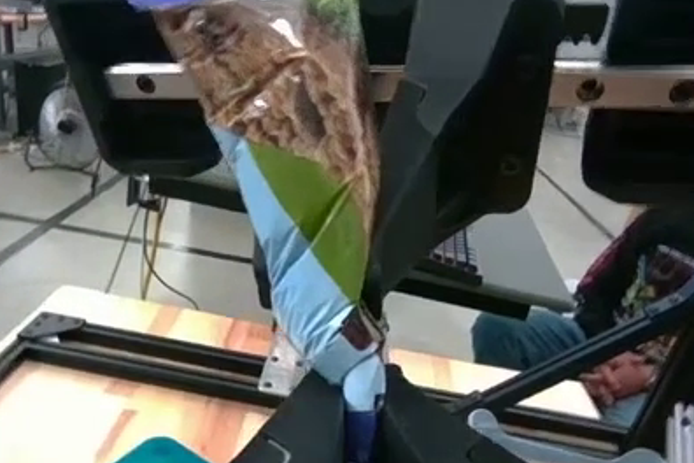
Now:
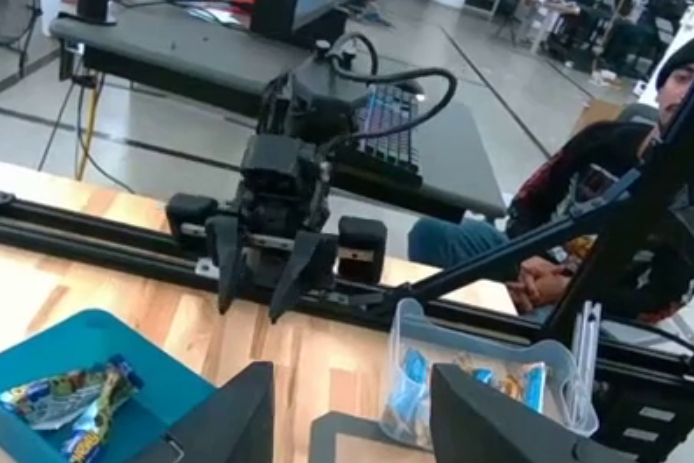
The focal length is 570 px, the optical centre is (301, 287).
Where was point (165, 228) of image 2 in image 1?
[228, 344]
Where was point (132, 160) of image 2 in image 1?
[194, 269]
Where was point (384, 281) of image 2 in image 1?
[452, 388]
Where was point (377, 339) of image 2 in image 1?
hidden
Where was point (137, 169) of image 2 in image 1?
[199, 278]
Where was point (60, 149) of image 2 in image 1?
[127, 266]
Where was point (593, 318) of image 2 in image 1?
[687, 422]
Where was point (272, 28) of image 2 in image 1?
hidden
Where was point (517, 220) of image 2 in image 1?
[585, 306]
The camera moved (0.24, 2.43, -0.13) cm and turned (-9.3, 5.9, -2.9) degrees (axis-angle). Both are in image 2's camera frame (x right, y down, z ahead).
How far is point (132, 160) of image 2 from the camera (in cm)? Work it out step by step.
Same point in image 1: (194, 269)
Lens distortion: small
Corrected for the turn = (194, 269) rotated by (9.3, -5.9, 2.9) degrees = (132, 166)
Parallax in y = 166 - 160 = 6 px, too small to triangulate
Depth by eye ≈ 259.7 cm
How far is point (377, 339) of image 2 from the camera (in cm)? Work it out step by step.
Same point in image 1: hidden, so can't triangulate
Depth by eye ≈ 67.9 cm
